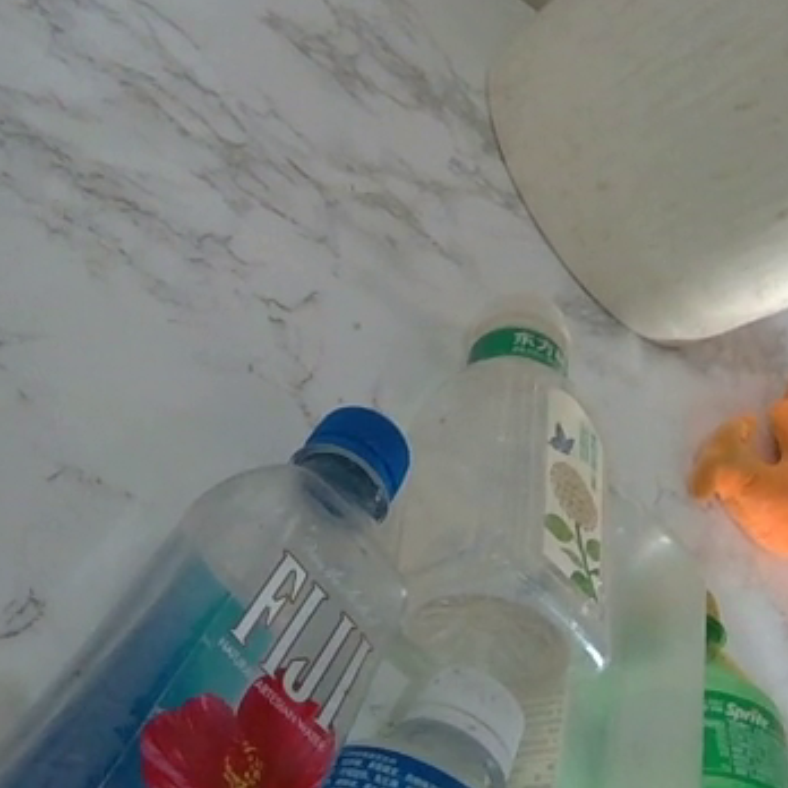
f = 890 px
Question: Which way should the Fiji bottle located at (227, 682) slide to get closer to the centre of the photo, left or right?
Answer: right

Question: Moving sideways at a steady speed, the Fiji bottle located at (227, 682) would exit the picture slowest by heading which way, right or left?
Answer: right

